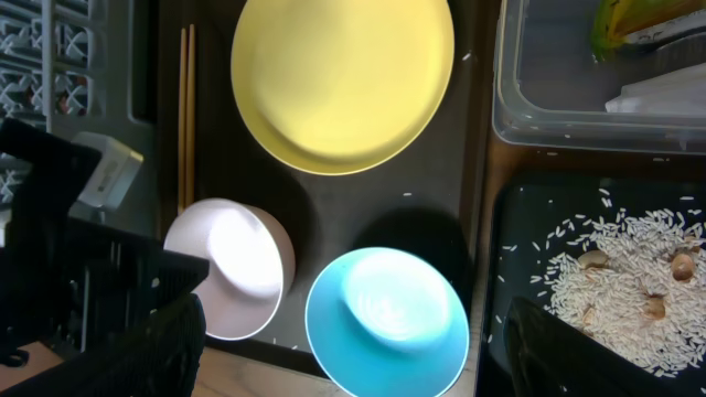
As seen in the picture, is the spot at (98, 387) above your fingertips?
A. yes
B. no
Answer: B.
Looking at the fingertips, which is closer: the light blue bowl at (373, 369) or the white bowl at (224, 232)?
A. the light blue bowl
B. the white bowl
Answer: A.
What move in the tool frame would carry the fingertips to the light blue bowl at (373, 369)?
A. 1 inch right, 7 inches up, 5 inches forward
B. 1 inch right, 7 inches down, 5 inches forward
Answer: B.
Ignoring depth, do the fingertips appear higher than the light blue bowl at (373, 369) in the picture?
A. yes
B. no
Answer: A.
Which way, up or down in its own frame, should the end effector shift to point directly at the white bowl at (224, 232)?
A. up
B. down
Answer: B.
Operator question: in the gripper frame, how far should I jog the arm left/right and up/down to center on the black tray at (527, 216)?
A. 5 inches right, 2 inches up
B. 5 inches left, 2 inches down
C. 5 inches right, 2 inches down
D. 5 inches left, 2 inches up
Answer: C.
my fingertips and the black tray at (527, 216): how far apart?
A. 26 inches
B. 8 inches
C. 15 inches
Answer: B.
